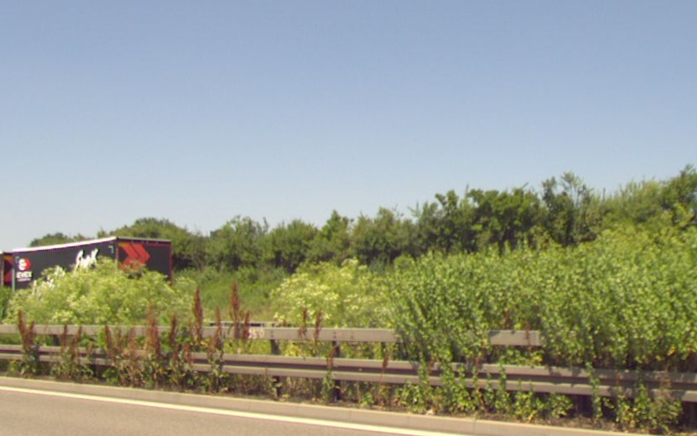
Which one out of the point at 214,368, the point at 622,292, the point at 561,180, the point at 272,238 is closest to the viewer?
the point at 622,292

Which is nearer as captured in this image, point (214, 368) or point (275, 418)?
point (275, 418)

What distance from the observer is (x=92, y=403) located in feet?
47.0

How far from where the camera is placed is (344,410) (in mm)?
12130

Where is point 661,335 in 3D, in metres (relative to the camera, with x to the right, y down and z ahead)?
(3.40, 1.25, 9.42)

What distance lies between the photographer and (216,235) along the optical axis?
54.0 m

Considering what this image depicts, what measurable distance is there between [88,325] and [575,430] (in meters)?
12.2

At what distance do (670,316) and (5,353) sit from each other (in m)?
14.5

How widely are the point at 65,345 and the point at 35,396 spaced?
1.22 m

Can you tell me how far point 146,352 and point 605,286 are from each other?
8.46m

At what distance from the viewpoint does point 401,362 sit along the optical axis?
12.0 meters

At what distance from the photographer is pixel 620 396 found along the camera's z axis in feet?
31.3

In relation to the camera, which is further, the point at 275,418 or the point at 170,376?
the point at 170,376

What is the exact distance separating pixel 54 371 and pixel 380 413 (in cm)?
1053

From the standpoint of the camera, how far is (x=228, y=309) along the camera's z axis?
14099 millimetres

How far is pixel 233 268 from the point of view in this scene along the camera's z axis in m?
54.9

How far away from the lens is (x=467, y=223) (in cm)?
4264

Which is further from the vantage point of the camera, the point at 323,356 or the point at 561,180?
the point at 561,180

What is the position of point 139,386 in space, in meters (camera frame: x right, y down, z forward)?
(-3.68, 2.88, 15.26)

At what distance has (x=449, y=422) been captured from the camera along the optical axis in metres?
10.6

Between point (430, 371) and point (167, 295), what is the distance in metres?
7.25

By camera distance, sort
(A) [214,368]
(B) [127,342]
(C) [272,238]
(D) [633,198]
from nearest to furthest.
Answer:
1. (A) [214,368]
2. (B) [127,342]
3. (D) [633,198]
4. (C) [272,238]

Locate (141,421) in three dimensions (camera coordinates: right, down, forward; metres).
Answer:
(-2.87, 2.74, 11.94)
